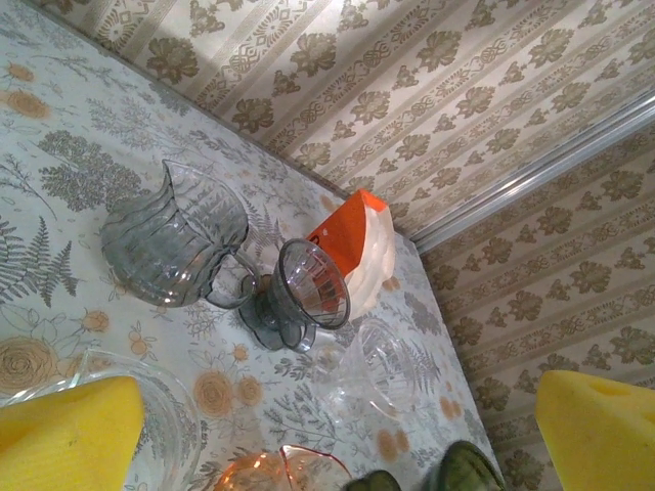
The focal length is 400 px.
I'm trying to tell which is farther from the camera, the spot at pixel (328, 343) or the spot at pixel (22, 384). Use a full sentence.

For the spot at pixel (328, 343) versus the spot at pixel (22, 384), the deeper object is the spot at pixel (328, 343).

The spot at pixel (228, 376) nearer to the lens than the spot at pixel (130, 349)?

No

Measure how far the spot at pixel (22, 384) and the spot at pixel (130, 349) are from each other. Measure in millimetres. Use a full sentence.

The real-world distance between the spot at pixel (22, 384) and the spot at pixel (130, 349) is approximately 74 mm.

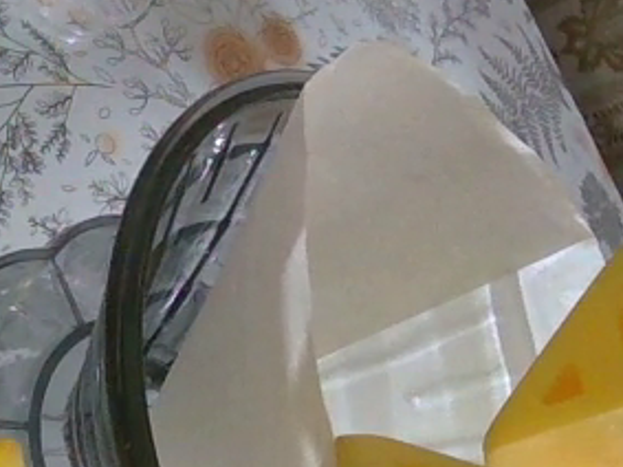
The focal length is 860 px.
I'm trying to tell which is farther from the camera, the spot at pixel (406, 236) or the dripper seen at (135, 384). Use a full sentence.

For the spot at pixel (406, 236) versus the dripper seen at (135, 384), the deeper object is the spot at pixel (406, 236).

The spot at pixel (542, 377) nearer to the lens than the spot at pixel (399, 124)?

Yes

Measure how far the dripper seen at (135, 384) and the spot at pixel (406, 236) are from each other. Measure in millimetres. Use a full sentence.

The real-world distance between the dripper seen at (135, 384) and the spot at pixel (406, 236) is approximately 79 mm.

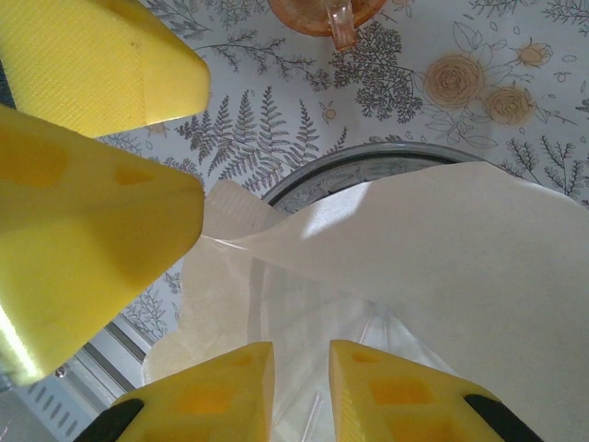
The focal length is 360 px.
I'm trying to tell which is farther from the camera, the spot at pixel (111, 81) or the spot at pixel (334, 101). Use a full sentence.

For the spot at pixel (111, 81) versus the spot at pixel (334, 101), the deeper object is the spot at pixel (334, 101).

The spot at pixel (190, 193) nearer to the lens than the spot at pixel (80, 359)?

Yes

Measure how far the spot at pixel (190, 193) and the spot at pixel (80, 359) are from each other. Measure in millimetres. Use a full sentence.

The real-world distance between the spot at pixel (190, 193) and the spot at pixel (80, 359) is approximately 337 mm.

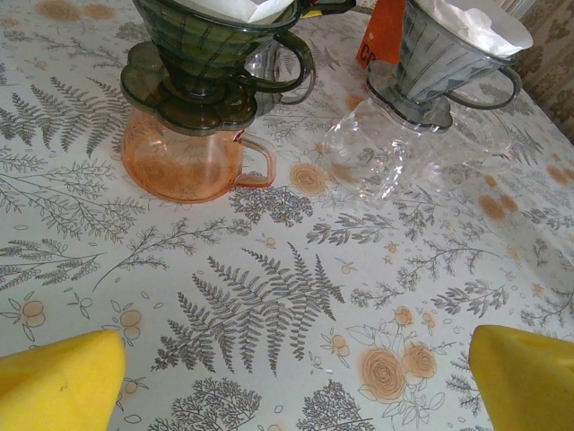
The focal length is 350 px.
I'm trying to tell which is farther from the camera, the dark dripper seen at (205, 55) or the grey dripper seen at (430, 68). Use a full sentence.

For the dark dripper seen at (205, 55) versus the grey dripper seen at (430, 68), the deeper object is the grey dripper.

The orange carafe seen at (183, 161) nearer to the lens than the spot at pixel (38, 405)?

No

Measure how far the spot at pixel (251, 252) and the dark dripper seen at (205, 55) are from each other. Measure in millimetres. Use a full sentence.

The real-world distance between the spot at pixel (251, 252) and the dark dripper seen at (205, 55) is approximately 158 mm.

